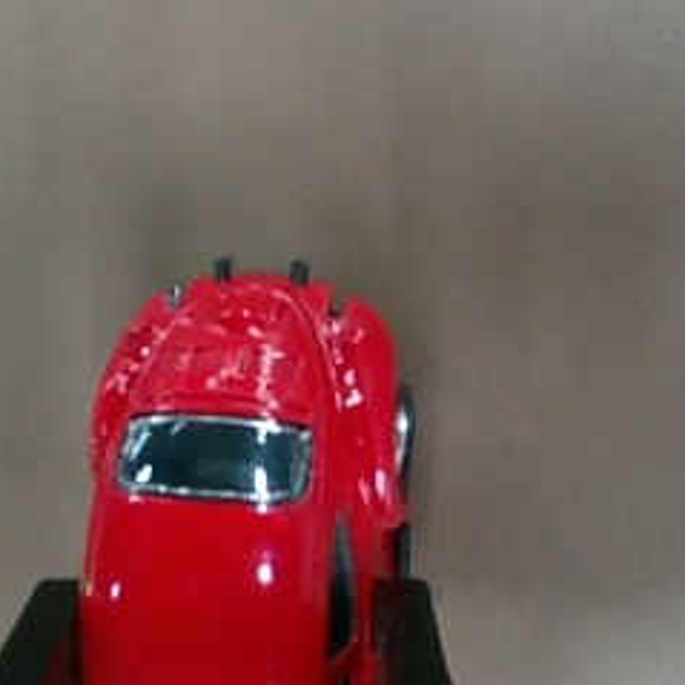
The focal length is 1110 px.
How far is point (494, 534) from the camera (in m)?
0.170
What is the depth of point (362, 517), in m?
0.151
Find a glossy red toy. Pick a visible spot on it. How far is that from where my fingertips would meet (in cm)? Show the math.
Where the fingertips would meet: pixel (228, 638), depth ~ 16.4 cm
Glossy red toy: pixel (253, 408), depth ~ 13.9 cm
Ahead = object depth - fingertip depth = 13.9 - 16.4 = -2.5 cm
Right of the fingertips ~ 0.5 cm
Down from the fingertips ~ -3.9 cm
Distance = sqrt(ahead**2 + right**2 + down**2) = sqrt((-2.5)**2 + 0.5**2 + (-3.9)**2) = 4.7 cm
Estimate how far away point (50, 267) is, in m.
0.184
